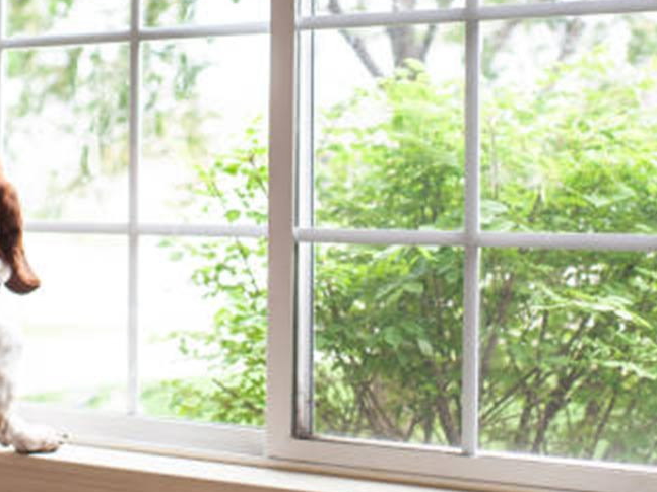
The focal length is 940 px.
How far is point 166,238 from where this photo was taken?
178cm

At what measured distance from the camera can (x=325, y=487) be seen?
1458 millimetres

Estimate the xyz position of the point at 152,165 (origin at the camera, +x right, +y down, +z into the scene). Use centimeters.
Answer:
(-34, -15, 178)

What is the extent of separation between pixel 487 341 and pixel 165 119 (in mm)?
733

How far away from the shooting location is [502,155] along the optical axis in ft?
5.08

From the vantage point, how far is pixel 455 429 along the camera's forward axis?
1559mm

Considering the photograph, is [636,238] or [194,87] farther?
[194,87]

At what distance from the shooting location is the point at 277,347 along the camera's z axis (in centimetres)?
160

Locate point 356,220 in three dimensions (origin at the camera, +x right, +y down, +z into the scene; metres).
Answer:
(0.05, -0.04, 1.62)

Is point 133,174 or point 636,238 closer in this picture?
point 636,238

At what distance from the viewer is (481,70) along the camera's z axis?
1.56m

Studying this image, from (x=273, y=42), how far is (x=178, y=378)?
0.66 m

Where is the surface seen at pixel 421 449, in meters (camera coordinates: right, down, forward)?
(0.15, 0.33, 1.53)

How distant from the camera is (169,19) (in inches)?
69.6

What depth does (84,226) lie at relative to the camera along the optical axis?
1.81 m

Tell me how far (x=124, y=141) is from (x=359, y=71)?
50 centimetres

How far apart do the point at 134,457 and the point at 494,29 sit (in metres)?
0.95

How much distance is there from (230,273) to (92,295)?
294 millimetres

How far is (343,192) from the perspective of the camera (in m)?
1.63

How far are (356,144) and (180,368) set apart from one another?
550 mm
